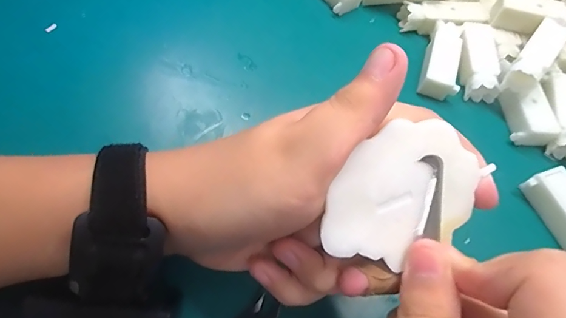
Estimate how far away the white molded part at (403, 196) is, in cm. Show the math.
Edge pixels: (450, 125), (332, 256)
Real span ~ 6.8 cm
Span in pixels = sqrt((450 - 332)**2 + (256 - 125)**2) = 176 px
Focal length ~ 400 px
Depth = focal length * real span / span in pixels = 400 * 6.8 / 176 = 15.5 cm
